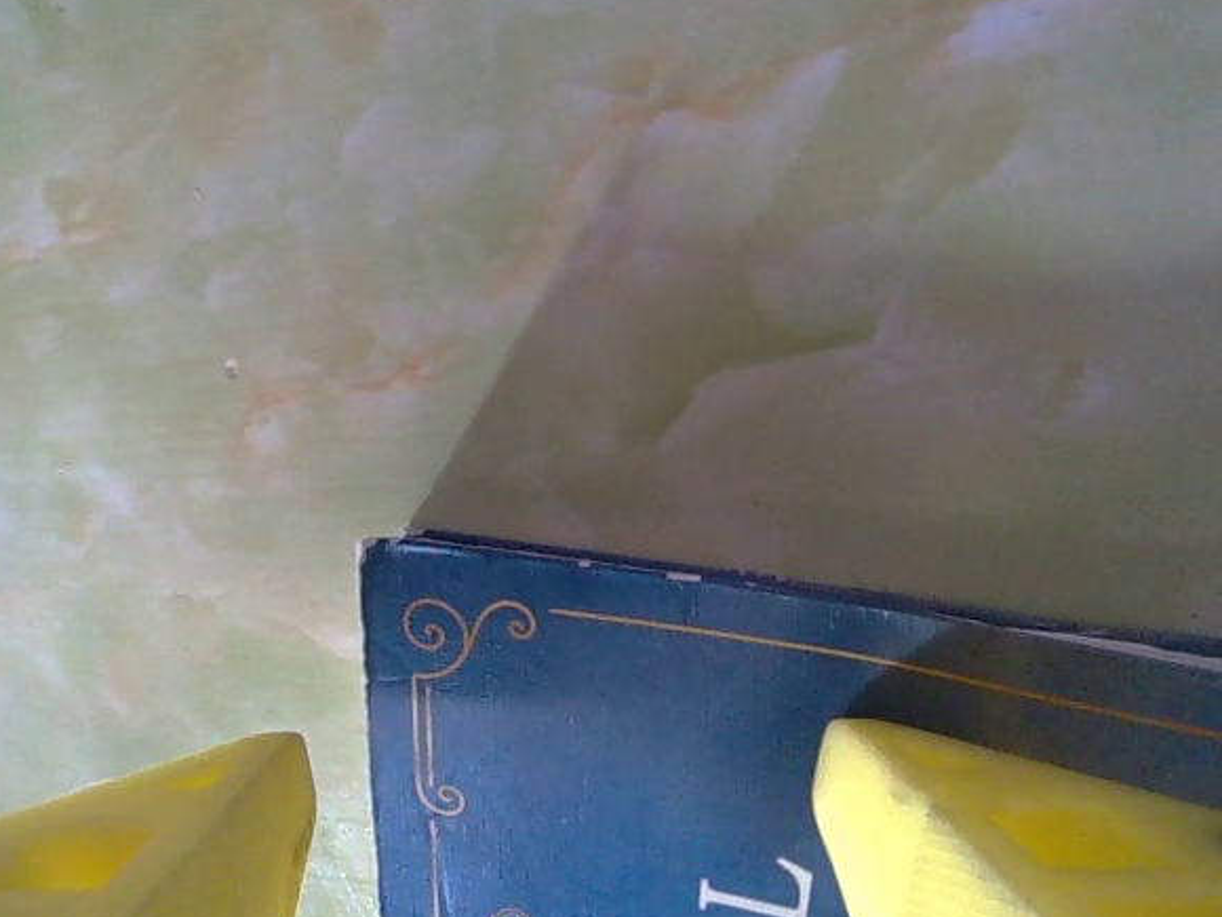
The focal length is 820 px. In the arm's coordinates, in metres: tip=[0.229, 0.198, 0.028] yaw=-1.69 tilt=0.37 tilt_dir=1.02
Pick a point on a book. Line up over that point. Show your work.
Book: pixel (597, 726)
Where the gripper would land: (594, 714)
Error right in the image ~ 0.000 m
Error up in the image ~ -0.002 m
Image right, in the arm's axes = (cos(yaw), sin(yaw)) = (cos(-1.69), sin(-1.69)) = (-0.119, -0.993)
Image up, in the arm's axes = (-sin(yaw), cos(yaw)) = (0.993, -0.119)
Move = error right * image right + error up * image up = 0.000 * (-0.119, -0.993) + (-0.002) * (0.993, -0.119) = (-0.002, 0.000) m
New position = tip + move = (0.229, 0.198) + (-0.002, 0.000) = (0.227, 0.198) m
Distance to move = sqrt((-0.002)**2 + 0.000**2) = 0.002 m
Lined up before the move (within 0.02 m)? 0.002 < 0.02, so yes
